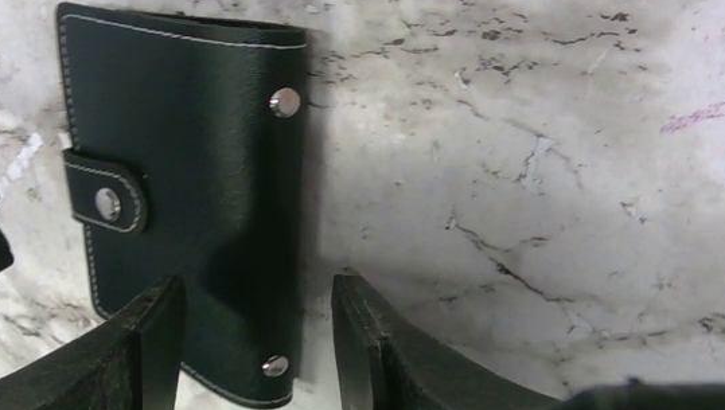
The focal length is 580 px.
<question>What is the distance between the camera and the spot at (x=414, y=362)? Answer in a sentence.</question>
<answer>From the lens, the spot at (x=414, y=362) is about 8.8 cm away.</answer>
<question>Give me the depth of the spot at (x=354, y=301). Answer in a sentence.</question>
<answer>The camera is separated from the spot at (x=354, y=301) by 12.1 cm.</answer>
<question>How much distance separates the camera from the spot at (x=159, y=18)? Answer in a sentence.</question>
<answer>The camera is separated from the spot at (x=159, y=18) by 13.7 cm.</answer>
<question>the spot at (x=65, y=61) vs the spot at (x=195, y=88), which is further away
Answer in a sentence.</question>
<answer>In terms of distance to the camera, between the spot at (x=65, y=61) and the spot at (x=195, y=88) the larger belongs to the spot at (x=65, y=61).</answer>
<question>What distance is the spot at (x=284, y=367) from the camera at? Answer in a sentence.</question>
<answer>The distance between the camera and the spot at (x=284, y=367) comes out to 16.3 cm.</answer>
